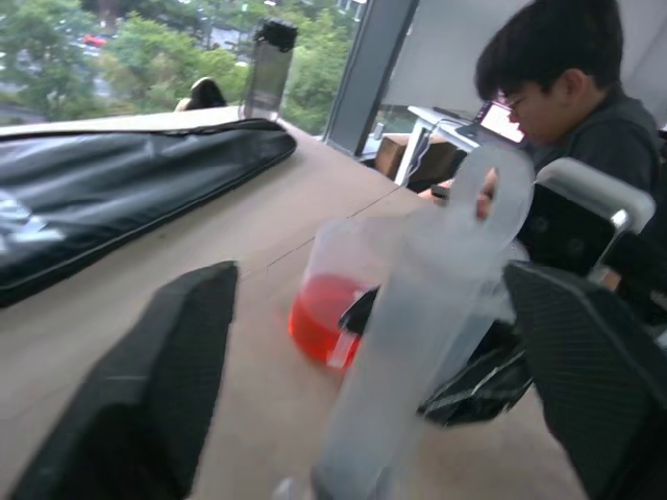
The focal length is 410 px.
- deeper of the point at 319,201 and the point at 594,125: point at 594,125
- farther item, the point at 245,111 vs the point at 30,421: point at 245,111
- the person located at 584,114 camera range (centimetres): 79.8
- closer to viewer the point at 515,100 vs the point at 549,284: point at 549,284
